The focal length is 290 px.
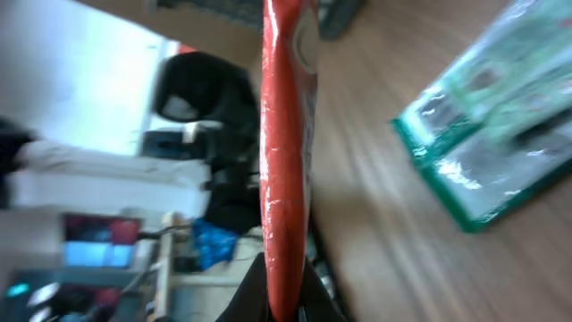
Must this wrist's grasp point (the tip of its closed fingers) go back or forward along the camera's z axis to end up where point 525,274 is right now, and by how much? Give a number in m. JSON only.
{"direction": "forward", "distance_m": 0.109}

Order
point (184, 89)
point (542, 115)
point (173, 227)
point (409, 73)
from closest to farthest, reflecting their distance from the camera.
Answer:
1. point (542, 115)
2. point (409, 73)
3. point (184, 89)
4. point (173, 227)

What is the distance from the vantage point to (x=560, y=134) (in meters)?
0.188

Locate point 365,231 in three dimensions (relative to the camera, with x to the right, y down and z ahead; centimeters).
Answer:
(9.8, 8.5, 34.7)

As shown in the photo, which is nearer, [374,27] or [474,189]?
[474,189]

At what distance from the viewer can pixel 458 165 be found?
24.9cm

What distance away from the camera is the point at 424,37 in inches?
12.69

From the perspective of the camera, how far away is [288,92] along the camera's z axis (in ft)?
0.224

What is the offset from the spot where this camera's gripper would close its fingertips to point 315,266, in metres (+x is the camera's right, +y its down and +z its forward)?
(0.046, 0.113, 0.307)

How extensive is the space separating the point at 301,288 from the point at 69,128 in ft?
10.401

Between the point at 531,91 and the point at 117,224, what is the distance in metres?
1.515

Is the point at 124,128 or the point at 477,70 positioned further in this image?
the point at 124,128

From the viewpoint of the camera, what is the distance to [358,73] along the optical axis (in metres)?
0.414

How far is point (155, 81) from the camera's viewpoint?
99.36 inches

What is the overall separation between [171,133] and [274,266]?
277.0cm

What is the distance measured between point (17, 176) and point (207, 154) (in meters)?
2.397

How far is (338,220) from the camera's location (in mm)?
395

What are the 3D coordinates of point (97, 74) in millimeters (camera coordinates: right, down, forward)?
(-1540, -712, 2387)

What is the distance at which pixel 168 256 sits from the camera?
5.098 ft

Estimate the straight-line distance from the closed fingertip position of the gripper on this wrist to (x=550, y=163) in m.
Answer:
0.206

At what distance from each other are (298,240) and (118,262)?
1.755 meters

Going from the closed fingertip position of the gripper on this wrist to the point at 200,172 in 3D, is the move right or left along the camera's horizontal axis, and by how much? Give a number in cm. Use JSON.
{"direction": "left", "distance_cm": 10.7}

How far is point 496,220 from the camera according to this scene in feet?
0.741

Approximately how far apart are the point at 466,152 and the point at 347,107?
8.04 inches

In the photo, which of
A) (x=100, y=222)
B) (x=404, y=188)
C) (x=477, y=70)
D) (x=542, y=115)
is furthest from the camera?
(x=100, y=222)

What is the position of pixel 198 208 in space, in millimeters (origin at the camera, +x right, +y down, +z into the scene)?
(-104, 60, 358)

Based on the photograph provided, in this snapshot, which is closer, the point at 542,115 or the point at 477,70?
the point at 542,115
